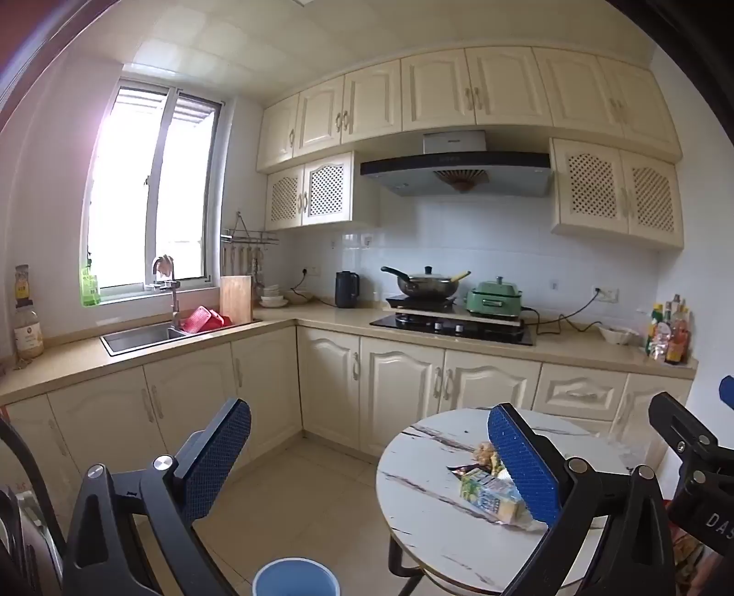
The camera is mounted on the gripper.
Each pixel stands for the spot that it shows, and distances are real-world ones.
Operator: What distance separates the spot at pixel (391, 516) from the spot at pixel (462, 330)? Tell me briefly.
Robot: 38.0 inches or so.
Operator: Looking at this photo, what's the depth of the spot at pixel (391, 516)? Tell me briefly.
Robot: Looks like 14.8 inches.
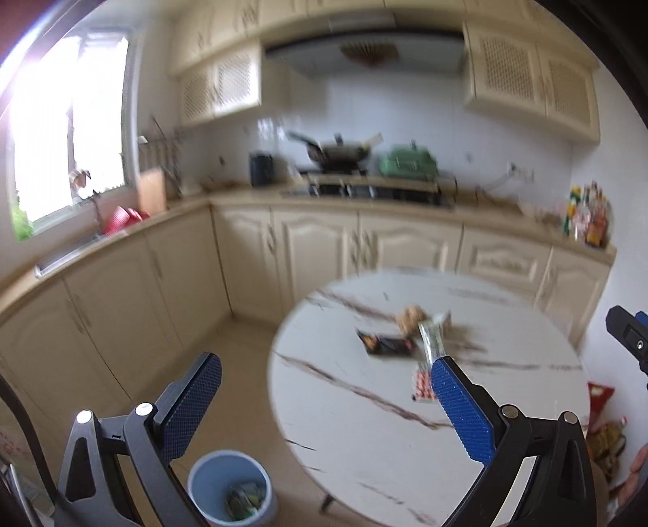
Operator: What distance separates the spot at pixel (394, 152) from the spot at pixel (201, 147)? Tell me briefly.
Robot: 58.7 inches or so.
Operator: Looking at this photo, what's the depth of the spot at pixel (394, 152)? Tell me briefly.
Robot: Looks like 34.0 inches.
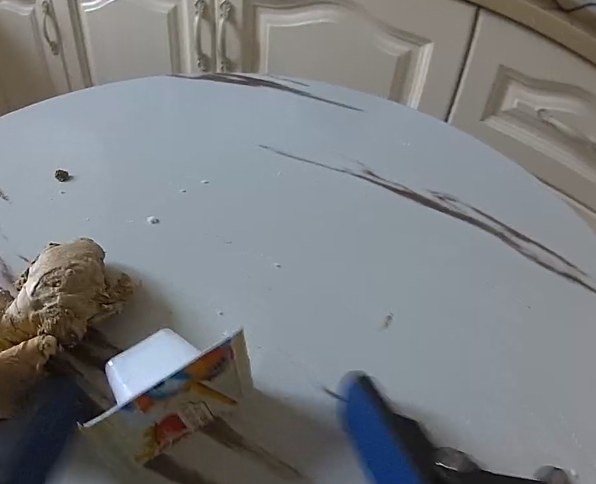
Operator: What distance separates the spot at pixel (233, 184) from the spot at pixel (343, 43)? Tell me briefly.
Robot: 18.3 inches or so.
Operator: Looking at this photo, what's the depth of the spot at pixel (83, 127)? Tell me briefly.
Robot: Looks like 8.0 inches.
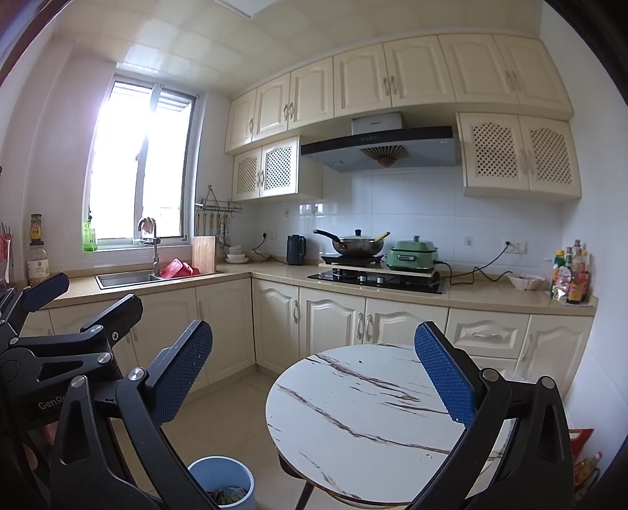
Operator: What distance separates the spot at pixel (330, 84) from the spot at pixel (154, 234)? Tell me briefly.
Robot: 59.4 inches or so.
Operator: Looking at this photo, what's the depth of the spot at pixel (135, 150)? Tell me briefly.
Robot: Looks like 54.3 inches.
